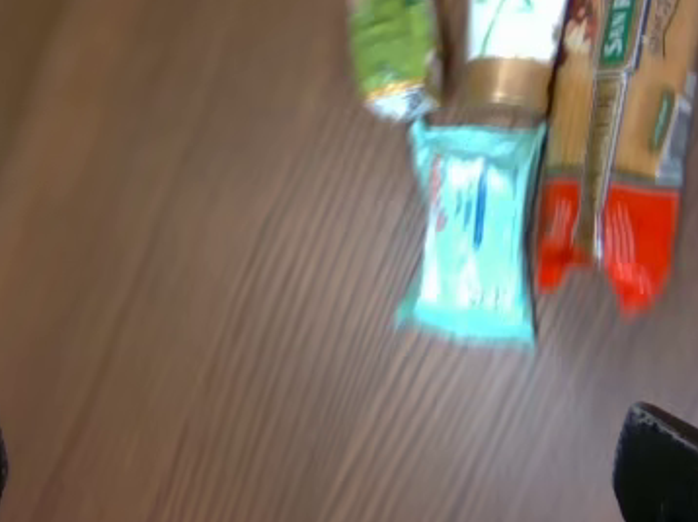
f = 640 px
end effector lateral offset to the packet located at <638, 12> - Right 0.165 m.
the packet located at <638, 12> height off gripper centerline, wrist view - Up 0.028 m.
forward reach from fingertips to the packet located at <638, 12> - 0.258 m.
